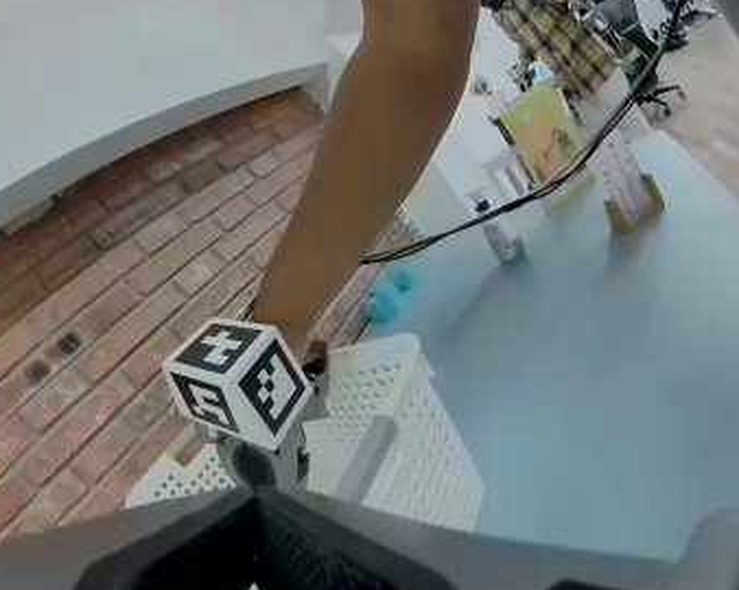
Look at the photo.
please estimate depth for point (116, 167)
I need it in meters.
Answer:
0.507m, roughly.
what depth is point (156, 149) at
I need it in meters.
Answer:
0.581m, roughly.
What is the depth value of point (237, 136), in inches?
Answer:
About 29.9in.
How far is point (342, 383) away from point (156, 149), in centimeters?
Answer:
They're about 63.3cm apart.
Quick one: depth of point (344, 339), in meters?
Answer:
It's about 0.810m away.
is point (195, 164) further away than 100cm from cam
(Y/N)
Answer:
N.
